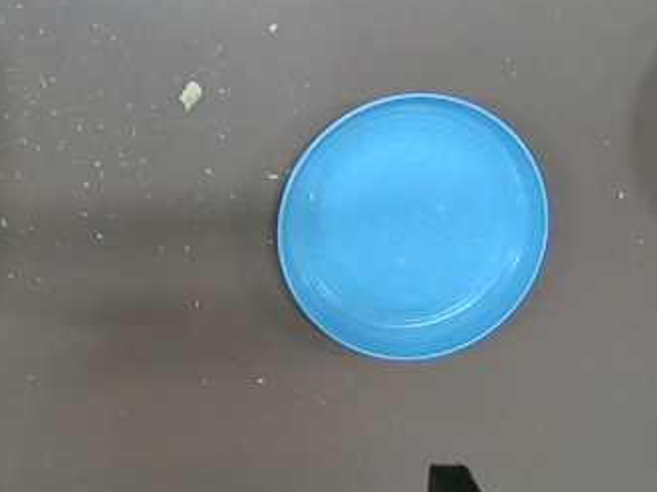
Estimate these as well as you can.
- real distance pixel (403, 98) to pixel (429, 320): 173 millimeters
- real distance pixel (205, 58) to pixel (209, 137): 57 millimeters
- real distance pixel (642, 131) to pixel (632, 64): 52 millimeters
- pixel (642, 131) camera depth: 597 millimeters
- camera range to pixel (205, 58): 535 millimeters
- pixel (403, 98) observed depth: 541 millimeters
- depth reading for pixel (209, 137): 550 millimeters
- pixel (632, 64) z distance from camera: 583 millimeters
